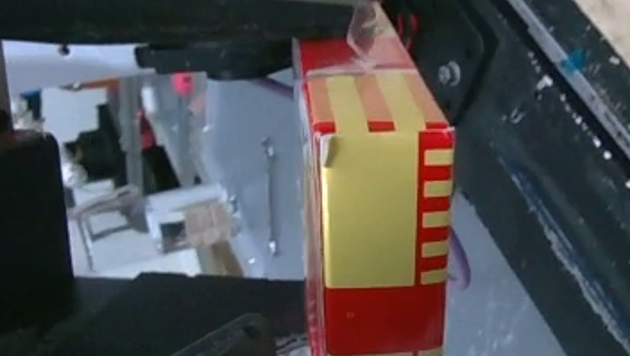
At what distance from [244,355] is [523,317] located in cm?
33.0

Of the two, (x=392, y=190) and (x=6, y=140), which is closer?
(x=392, y=190)

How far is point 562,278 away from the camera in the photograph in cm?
38.7

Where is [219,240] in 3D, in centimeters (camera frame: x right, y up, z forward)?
(-10.7, -7.4, 94.8)

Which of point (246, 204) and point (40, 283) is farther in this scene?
point (246, 204)

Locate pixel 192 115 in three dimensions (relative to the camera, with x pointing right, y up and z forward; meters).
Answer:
(-0.148, 0.078, 1.030)

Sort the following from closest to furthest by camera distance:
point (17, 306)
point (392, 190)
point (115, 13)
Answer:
1. point (392, 190)
2. point (115, 13)
3. point (17, 306)

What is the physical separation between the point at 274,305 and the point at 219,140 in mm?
764

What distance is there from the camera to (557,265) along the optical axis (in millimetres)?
388

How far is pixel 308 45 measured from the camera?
0.159 metres

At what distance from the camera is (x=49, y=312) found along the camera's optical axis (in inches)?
7.91

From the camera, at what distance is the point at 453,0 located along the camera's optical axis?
41.6 cm

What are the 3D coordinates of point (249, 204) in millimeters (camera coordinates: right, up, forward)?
(-68, -30, 897)

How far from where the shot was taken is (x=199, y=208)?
94.7cm

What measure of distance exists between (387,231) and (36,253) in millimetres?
113

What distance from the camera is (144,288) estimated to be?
203mm

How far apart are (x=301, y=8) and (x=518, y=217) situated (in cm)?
28.3

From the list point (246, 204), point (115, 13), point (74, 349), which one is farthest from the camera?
point (246, 204)

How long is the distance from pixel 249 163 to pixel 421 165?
29.41 inches

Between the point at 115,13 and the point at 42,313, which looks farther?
the point at 42,313

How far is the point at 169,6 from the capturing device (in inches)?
5.87

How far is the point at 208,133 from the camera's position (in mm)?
985
